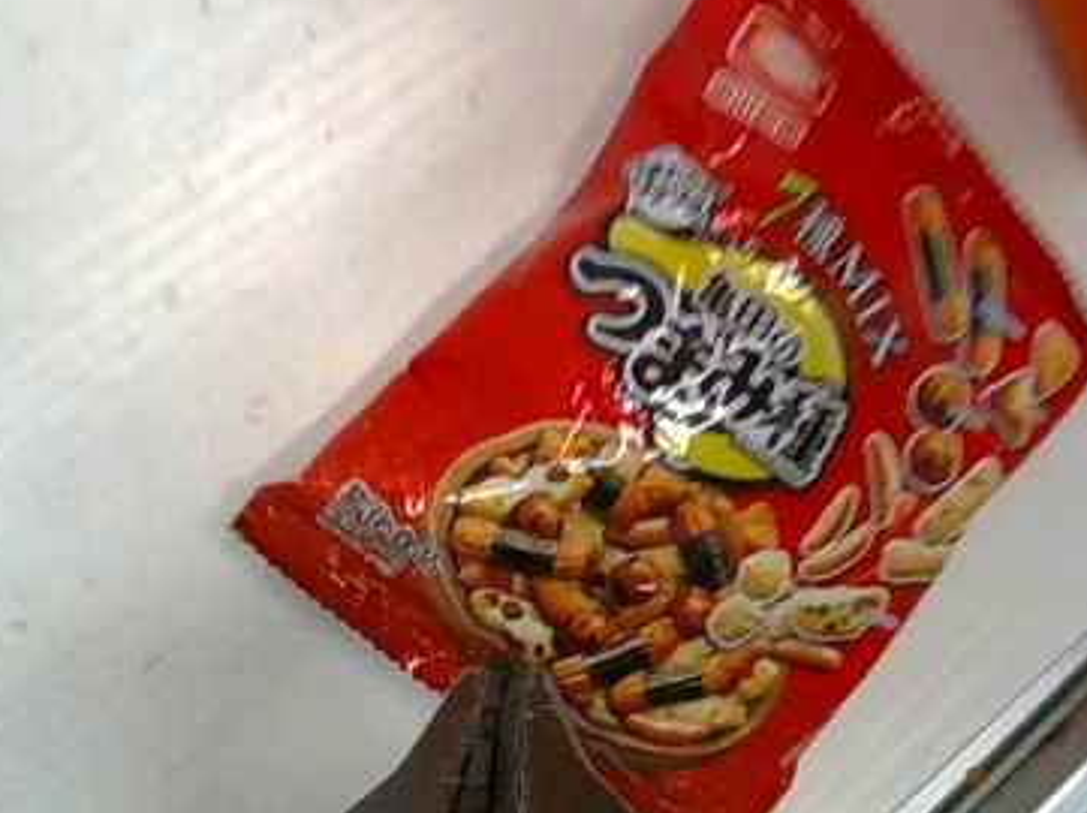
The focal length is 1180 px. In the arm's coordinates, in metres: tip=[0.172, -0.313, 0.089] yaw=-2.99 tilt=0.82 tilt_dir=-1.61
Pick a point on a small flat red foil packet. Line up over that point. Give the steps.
Small flat red foil packet: pixel (709, 453)
Going straight down, the gripper lands at: (454, 617)
Gap right in the image ≈ 0.045 m
Gap up in the image ≈ 0.029 m
Image right, in the arm's axes = (cos(yaw), sin(yaw)) = (cos(-2.99), sin(-2.99)) = (-0.989, -0.151)
Image up, in the arm's axes = (-sin(yaw), cos(yaw)) = (0.151, -0.989)
Move = gap right × image right + gap up × image up = 0.045 × (-0.989, -0.151) + 0.029 × (0.151, -0.989) = (-0.040, -0.035) m
Target = tip + move = (0.172, -0.313) + (-0.040, -0.035) = (0.132, -0.348) m
Length of the move = √((-0.040)² + (-0.035)²) = 0.053 m
Lined up to begin with (within 0.02 m)? 0.053 ≥ 0.02, so no
